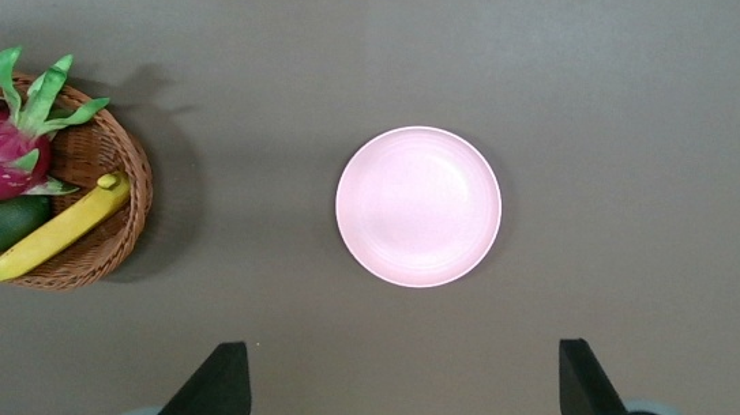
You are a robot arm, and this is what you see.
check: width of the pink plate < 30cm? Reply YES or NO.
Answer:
YES
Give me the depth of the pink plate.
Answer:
64.4cm.
